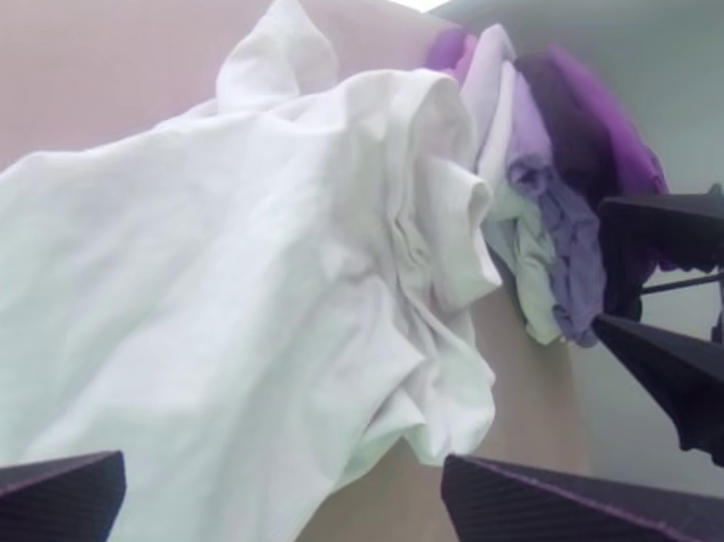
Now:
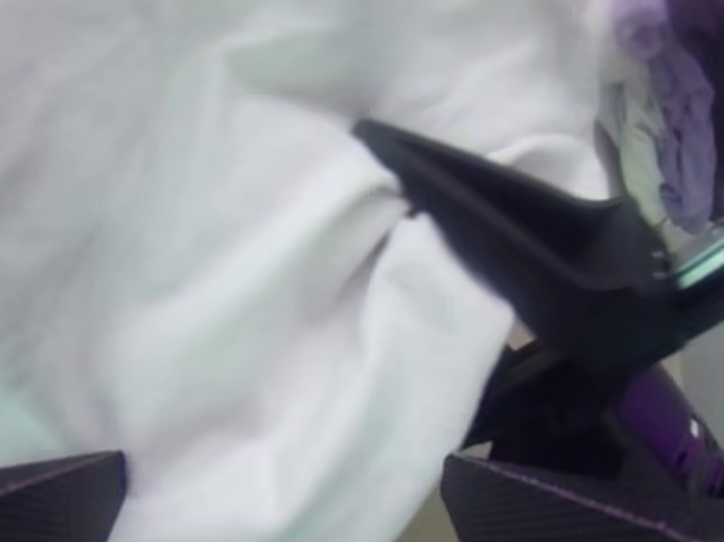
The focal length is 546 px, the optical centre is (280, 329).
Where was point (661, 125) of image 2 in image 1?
[552, 253]
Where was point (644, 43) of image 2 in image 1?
[532, 184]
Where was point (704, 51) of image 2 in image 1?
[587, 185]
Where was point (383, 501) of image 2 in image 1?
[266, 524]
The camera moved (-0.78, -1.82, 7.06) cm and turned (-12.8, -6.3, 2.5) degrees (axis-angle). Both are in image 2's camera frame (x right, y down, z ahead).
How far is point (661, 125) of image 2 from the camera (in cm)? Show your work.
Match in image 1: (552, 253)
Lens distortion: too large to triangulate
Depth by eye ≈ 34.3 cm
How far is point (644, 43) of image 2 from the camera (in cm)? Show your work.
Match in image 1: (532, 184)
Lens distortion: too large to triangulate
Depth by eye ≈ 27.9 cm
